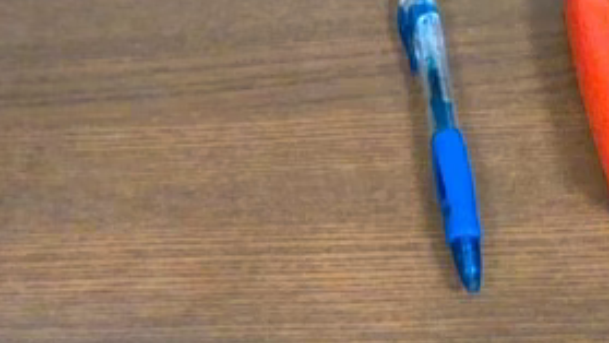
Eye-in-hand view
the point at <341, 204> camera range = 24 cm
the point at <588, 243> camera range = 22 cm
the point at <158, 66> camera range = 28 cm
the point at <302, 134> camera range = 26 cm
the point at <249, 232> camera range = 24 cm
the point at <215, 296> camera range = 22 cm
